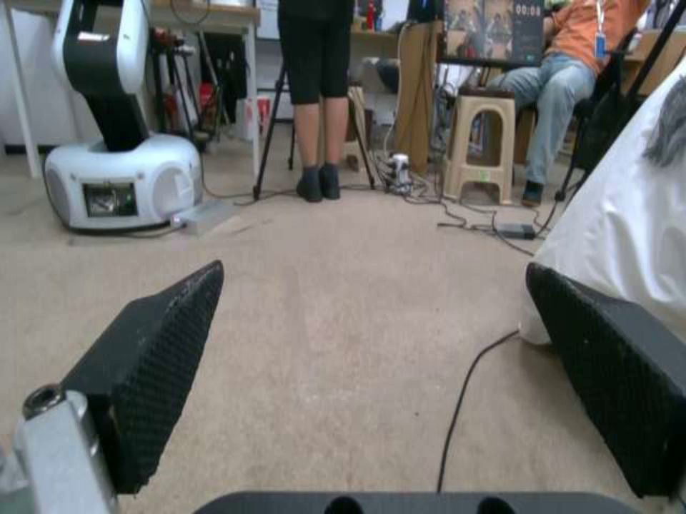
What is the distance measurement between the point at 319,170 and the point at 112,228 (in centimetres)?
88.5

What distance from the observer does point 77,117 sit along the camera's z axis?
215.3 cm

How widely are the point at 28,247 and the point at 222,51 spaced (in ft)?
6.433

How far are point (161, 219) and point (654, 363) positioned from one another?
139.9 cm

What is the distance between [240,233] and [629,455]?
1.302 m

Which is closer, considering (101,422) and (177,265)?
(101,422)

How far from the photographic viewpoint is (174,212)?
1.289 metres

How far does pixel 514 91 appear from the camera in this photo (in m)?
1.780

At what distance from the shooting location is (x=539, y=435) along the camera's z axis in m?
0.642

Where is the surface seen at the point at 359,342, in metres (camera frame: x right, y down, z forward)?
(0.033, 0.152, 0.827)

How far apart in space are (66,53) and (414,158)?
1.726 meters

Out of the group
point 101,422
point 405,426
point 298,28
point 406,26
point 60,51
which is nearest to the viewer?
point 101,422

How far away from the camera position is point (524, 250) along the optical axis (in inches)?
51.70

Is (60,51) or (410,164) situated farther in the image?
(410,164)

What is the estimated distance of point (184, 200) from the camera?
4.278ft

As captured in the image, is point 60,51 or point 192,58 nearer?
point 60,51

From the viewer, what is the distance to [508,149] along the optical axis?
1739 millimetres

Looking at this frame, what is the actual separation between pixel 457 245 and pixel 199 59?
7.281 ft

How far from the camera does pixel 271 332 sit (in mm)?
833

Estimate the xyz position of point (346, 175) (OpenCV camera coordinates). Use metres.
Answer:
(0.010, -0.362, 2.070)

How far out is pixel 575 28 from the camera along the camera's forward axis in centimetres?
172.4

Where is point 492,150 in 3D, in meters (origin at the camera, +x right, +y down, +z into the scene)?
(0.752, -0.406, 1.780)

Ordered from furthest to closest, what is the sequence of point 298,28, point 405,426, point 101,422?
point 298,28 > point 405,426 > point 101,422
